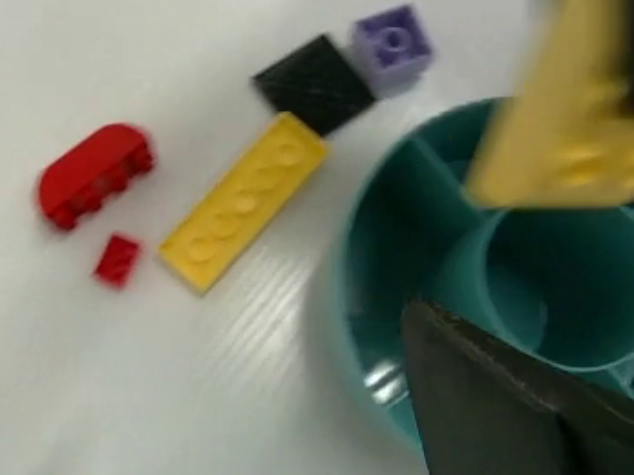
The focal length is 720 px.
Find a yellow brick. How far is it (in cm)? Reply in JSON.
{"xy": [276, 165], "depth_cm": 35.8}
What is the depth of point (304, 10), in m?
0.388
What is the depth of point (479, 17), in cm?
38.5
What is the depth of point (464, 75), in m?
0.377
